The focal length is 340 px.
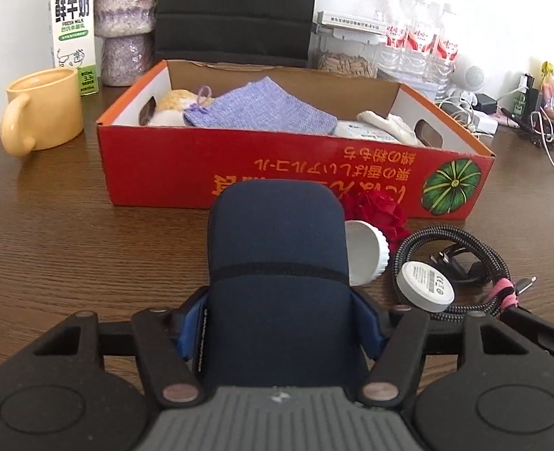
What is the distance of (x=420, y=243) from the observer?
0.789 feet

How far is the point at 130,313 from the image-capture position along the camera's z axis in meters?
0.183

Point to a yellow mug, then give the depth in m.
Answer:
[43,112], 0.297 m

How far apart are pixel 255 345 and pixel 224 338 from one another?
0.012m

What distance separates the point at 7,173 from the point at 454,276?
429 mm

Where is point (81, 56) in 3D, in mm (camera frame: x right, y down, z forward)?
(-319, -268, 435)

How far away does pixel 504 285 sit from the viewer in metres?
0.187

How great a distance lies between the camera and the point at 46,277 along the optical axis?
0.626 ft

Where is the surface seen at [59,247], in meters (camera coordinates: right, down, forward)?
(-0.159, 0.018, 0.214)

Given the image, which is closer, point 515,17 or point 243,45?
point 243,45

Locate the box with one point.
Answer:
(237, 174)

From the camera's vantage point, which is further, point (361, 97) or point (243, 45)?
point (243, 45)

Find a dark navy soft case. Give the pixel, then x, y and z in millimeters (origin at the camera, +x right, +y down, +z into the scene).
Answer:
[278, 250], at (1, 10, 135)

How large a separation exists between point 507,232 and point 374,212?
0.179 m

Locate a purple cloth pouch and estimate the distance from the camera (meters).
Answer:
(265, 109), 0.322 meters

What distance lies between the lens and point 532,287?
0.230 meters

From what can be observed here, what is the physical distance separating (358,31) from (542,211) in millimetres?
377

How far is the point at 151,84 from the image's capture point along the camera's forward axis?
0.329 metres

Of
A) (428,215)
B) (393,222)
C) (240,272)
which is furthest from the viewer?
(428,215)

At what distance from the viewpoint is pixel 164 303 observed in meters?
0.192

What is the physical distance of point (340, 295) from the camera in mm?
127
